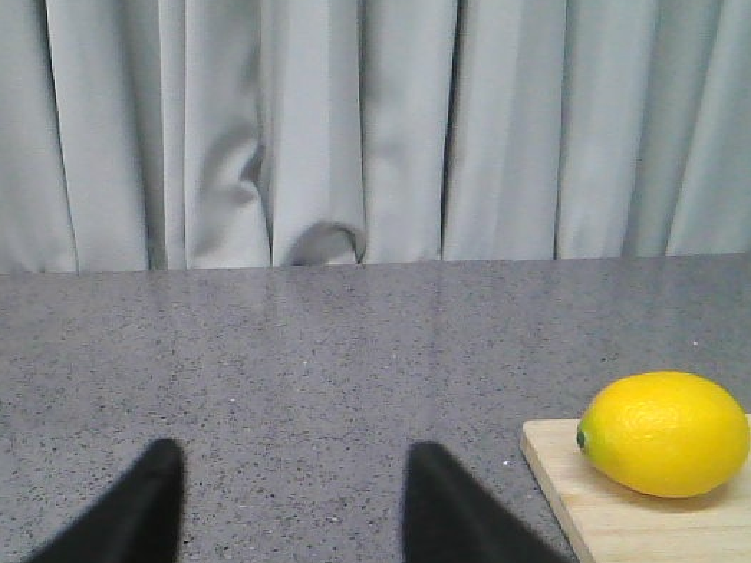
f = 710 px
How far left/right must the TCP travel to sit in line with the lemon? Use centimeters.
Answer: 19.1 cm to the right, roughly.
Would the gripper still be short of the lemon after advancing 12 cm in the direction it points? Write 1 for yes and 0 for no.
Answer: 1
